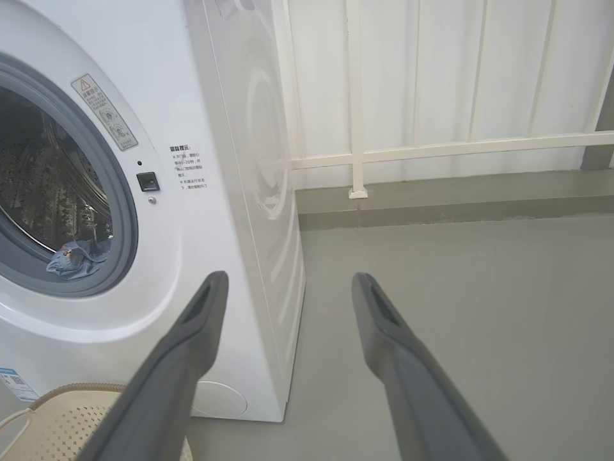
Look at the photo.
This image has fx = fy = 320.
Q1. Give me the range from the camera to the spot at (115, 91). [cm] Tell me briefly.
A1. I'd say 30.8 cm.

Q2. Give me the range from the camera to the spot at (55, 401). [cm] Tell me briefly.
A2. I'd say 47.7 cm.

Q3. Give me the range from the camera to the spot at (18, 395). [cm] Tell me briefly.
A3. I'd say 58.5 cm.

Q4. Give me the range from the camera to the spot at (130, 151). [cm] Tell me briefly.
A4. I'd say 34.2 cm.

Q5. Give me the range from the camera to the spot at (75, 248). [cm] Tell me briefly.
A5. I'd say 47.9 cm.

